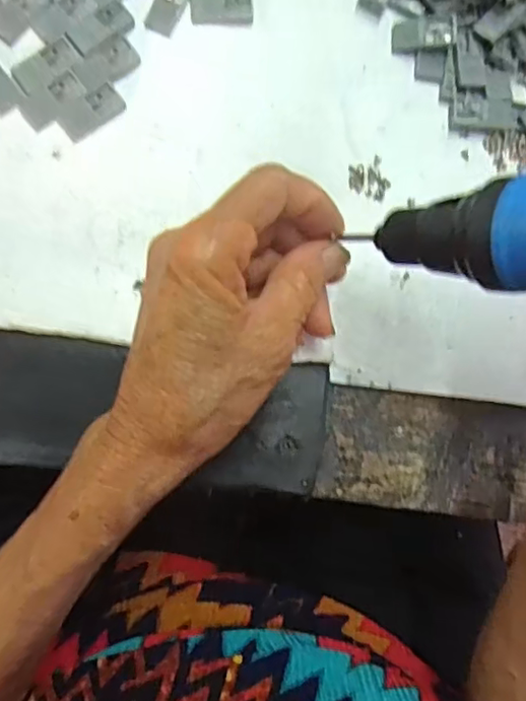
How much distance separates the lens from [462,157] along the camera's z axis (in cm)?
29.8

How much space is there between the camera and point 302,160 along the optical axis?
28.5 centimetres

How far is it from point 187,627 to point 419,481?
0.438ft

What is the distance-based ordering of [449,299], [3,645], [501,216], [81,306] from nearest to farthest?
[501,216] < [3,645] < [81,306] < [449,299]

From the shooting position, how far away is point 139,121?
0.273m

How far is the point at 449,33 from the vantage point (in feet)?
0.961

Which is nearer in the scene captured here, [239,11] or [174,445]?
[174,445]

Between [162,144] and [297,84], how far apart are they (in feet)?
0.226

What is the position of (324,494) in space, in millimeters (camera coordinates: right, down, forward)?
(27, 64, 275)

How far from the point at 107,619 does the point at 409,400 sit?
0.611ft

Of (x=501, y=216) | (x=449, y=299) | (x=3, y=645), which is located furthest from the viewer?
(x=449, y=299)

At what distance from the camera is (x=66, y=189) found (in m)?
0.267

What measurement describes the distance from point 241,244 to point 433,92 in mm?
159

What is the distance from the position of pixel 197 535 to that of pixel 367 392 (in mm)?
147

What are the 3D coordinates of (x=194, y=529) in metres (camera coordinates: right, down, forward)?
(-0.040, 0.105, 0.363)

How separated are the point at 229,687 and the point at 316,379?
134mm

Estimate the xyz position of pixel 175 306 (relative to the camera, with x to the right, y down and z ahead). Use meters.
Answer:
(-0.028, -0.014, 0.199)

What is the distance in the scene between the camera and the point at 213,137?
27.9cm

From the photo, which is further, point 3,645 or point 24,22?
point 24,22

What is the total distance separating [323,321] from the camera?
25.5 cm

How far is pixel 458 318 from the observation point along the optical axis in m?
0.283

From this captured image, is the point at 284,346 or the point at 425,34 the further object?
the point at 425,34

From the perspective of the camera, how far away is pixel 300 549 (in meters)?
0.367
